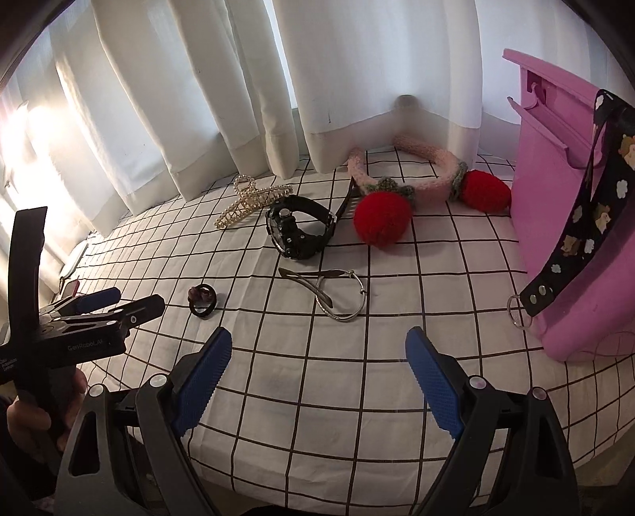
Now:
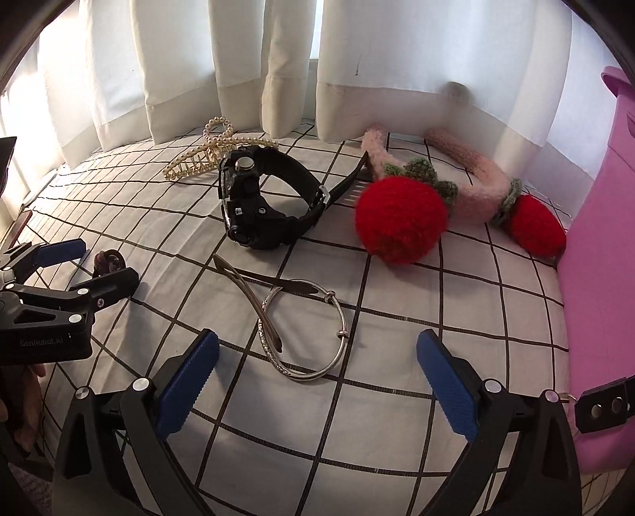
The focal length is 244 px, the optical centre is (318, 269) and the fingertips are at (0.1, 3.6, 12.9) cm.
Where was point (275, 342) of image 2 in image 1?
[327, 305]
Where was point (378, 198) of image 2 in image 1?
[365, 211]
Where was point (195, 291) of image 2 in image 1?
[272, 292]
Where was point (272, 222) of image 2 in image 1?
[309, 241]
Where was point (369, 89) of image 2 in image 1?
[342, 128]
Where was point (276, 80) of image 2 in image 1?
[273, 137]
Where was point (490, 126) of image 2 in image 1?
[438, 121]
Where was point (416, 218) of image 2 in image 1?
[389, 217]
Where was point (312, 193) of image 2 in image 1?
[325, 217]
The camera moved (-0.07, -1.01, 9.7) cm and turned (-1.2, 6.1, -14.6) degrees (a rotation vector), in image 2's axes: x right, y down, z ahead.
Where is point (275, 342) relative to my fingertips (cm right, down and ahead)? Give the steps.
Same point in image 1: (327, 305)
Lens distortion: too large to triangulate
Depth by eye: about 11.1 cm
Right of the camera: about -2.1 cm
Down from the camera: about 3.5 cm
From the fingertips = (right, down, depth) - fingertips = (-2.1, 3.5, 11.1) - (0.1, 3.6, 12.9) = (-2.2, -0.1, -1.8) cm
Between the fingers? maybe
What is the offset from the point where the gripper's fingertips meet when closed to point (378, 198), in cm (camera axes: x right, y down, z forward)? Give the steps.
Same point in image 1: (365, 211)
Lens distortion: small
With the camera's turn undone = (365, 211) rotated by (1.2, -6.1, 14.6) degrees = (352, 217)
Shift in x = 352 - 378 = -26 px
Pixels from centre = 352 - 318 = 34 px
Depth = (focal length * move right - pixels from centre * move ahead) / shift = (244 * (-0.07) - 34 * 9.7) / (-26) = (-17.08 - 329.8) / (-26) = -346.88 / (-26) = 13.3 cm
Right of the camera: about 3.4 cm
Down from the camera: about -4.1 cm
From the fingertips = (right, down, depth) - fingertips = (3.4, -4.1, 13.3) - (0.1, 3.6, 12.9) = (3.3, -7.7, 0.4) cm
Between the fingers? no
